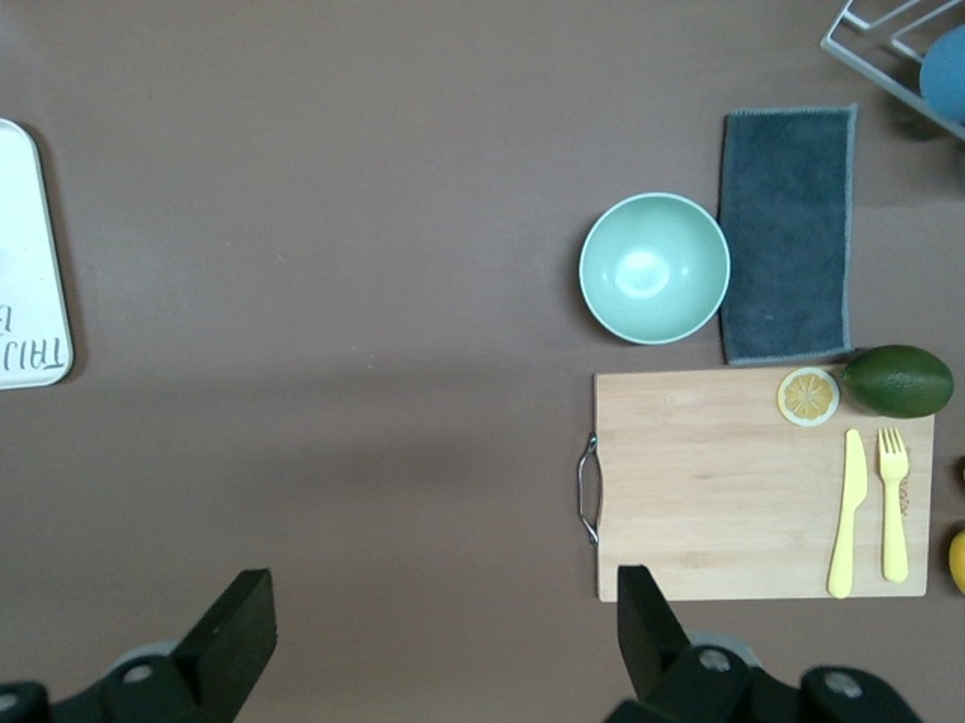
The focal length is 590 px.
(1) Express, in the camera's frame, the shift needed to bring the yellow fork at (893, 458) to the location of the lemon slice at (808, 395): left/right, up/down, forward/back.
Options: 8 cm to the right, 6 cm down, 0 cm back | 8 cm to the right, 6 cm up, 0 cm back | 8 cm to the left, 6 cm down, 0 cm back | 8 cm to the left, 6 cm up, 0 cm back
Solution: 8 cm to the left, 6 cm up, 0 cm back
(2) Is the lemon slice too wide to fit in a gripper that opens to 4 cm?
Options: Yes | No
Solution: Yes
